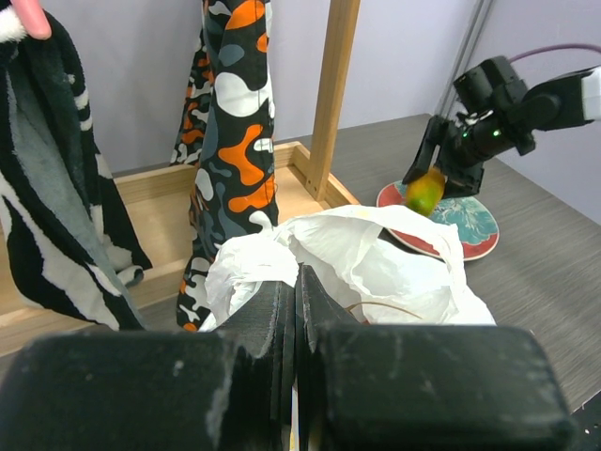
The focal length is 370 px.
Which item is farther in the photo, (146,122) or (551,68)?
(551,68)

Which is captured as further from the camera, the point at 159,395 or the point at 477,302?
the point at 477,302

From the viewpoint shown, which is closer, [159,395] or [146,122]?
[159,395]

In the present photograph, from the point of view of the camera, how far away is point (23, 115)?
0.23m

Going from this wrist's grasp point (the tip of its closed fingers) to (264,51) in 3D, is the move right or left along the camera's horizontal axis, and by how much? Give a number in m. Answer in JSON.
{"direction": "left", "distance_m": 0.022}

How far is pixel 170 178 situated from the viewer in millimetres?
646

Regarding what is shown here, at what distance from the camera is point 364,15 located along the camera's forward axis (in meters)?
0.74

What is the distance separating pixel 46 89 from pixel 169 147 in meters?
0.53

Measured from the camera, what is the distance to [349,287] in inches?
14.97

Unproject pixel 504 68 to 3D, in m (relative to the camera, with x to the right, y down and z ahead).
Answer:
(0.263, -0.206, 0.472)

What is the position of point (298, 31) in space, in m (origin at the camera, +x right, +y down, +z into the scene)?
(-0.006, -0.375, 0.701)

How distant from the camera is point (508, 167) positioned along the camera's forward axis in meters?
0.85

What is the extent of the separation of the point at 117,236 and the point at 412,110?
83.5 cm

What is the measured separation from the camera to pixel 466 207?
2.272 ft

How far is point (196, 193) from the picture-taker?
35.5cm

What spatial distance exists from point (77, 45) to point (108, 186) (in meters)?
0.31

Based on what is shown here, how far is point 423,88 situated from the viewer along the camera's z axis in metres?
0.96

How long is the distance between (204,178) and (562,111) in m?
0.40

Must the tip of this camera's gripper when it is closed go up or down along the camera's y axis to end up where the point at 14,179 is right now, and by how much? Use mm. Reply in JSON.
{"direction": "up", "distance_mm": 48}

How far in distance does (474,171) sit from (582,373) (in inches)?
12.31

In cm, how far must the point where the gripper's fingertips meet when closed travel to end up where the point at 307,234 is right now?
20.3

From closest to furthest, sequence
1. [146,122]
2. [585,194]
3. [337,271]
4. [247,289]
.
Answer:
[247,289] → [337,271] → [146,122] → [585,194]

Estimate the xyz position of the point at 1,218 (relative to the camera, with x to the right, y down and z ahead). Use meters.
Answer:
(-0.270, -0.008, 0.328)

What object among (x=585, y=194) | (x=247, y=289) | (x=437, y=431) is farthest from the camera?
(x=585, y=194)

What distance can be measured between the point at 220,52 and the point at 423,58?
0.79 metres

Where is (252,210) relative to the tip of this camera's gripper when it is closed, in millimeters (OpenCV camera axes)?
(-39, -33, 170)

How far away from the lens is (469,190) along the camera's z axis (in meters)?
0.59
